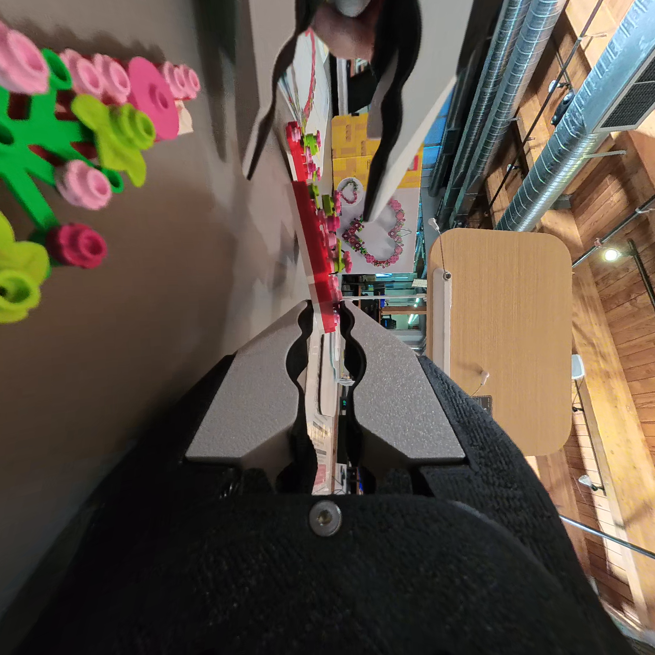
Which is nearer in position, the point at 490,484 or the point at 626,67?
the point at 490,484

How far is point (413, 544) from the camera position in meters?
0.05

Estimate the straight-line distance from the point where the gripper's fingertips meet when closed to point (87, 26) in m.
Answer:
0.12

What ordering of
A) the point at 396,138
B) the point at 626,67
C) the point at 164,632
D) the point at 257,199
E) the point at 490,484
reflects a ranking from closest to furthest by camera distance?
1. the point at 164,632
2. the point at 490,484
3. the point at 396,138
4. the point at 257,199
5. the point at 626,67

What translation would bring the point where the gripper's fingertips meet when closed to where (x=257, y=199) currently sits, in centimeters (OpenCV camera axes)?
(-3.9, -6.0, 0.3)

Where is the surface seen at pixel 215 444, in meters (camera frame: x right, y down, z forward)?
(-0.027, 0.029, 0.067)

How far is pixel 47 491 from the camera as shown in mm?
55

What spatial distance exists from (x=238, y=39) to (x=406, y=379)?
5.17 inches

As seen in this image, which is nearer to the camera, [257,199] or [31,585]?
[31,585]

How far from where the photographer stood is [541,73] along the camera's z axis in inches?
157.49

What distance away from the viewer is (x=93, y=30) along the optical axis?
64 mm

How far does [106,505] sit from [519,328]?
495 mm

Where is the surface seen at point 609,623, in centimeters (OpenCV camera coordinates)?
(4.3, 4.5, 4.2)

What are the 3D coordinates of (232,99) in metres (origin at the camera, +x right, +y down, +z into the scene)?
(-0.044, -0.106, 0.128)

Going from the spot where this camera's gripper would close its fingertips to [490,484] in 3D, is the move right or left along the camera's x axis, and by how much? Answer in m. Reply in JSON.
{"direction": "right", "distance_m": 0.035}

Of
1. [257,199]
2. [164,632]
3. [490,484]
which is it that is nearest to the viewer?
[164,632]

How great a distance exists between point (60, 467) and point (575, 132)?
3.59 metres

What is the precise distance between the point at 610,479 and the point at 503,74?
566.1 centimetres

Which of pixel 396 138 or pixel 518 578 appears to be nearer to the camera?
pixel 518 578

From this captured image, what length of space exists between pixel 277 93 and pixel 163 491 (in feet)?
0.78

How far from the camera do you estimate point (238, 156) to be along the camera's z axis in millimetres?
133

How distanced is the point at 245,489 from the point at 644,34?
3.21 m

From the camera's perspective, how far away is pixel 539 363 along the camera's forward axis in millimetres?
422

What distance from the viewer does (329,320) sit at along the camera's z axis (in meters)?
0.14

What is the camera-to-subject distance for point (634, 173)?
7.827 ft

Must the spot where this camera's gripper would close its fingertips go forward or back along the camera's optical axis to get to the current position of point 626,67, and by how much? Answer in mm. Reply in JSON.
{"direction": "forward", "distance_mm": 1701}

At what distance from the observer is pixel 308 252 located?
0.12 meters
